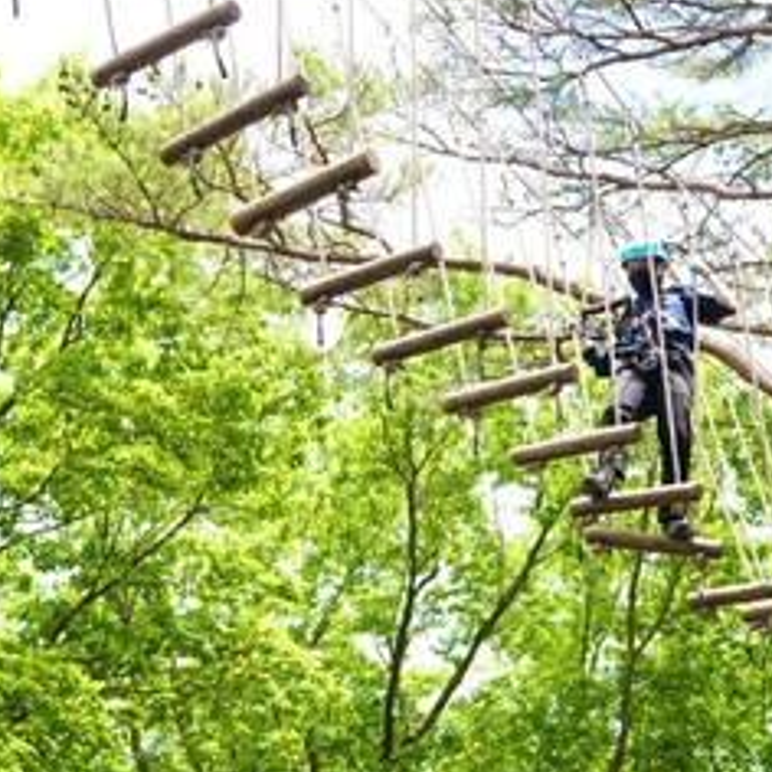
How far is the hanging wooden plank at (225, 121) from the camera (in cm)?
538.5
